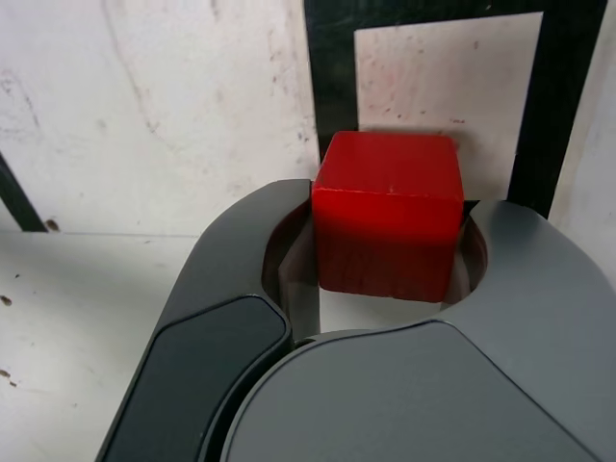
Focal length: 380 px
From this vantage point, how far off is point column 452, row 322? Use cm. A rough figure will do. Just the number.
6

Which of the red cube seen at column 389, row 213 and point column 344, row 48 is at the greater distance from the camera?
point column 344, row 48

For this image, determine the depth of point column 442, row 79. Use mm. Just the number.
141

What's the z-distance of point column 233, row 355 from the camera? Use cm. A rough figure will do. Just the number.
7

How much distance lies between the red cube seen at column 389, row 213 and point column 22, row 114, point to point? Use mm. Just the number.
190

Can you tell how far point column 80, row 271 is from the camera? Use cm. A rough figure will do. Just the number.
24

